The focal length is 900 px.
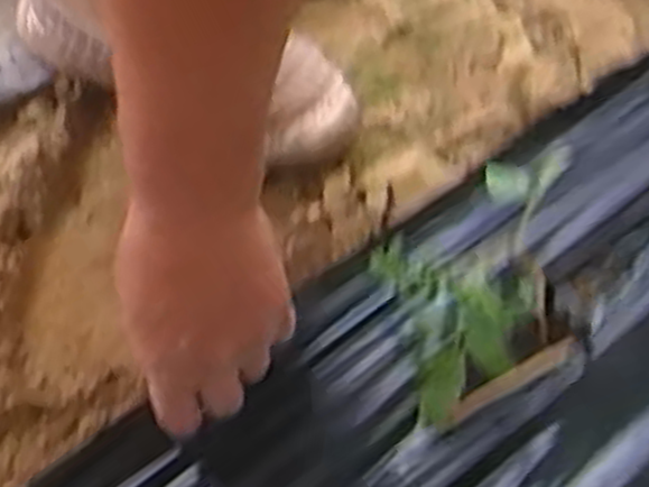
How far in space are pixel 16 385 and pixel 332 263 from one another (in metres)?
0.19

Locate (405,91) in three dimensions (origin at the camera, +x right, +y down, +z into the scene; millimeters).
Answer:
(58, -108, 640)

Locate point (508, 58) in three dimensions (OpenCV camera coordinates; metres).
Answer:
(0.128, -0.128, 0.621)

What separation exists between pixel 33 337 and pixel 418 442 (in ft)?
0.79

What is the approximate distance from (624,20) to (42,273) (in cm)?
43.5

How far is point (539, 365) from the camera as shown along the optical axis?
0.47 m

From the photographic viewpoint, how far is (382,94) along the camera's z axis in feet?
2.16

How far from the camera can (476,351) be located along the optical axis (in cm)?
45.7

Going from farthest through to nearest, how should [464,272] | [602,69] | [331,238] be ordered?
[602,69], [331,238], [464,272]

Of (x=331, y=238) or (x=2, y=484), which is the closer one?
(x=2, y=484)

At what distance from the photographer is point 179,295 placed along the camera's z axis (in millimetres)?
393

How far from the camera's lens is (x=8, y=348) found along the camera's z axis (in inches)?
20.76

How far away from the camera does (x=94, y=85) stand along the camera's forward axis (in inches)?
23.53

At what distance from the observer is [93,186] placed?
58.4 cm

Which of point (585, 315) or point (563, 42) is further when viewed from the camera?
point (563, 42)

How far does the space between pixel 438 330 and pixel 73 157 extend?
0.912 ft

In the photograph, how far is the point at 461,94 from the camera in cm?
61.9

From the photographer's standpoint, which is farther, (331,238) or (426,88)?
(426,88)

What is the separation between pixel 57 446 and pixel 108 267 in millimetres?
117

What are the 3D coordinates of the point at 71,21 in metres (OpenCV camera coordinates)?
(-0.153, -0.134, 0.545)

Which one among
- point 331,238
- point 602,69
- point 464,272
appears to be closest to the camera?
point 464,272

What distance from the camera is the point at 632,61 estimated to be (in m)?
0.60

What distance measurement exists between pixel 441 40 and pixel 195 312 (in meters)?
0.33
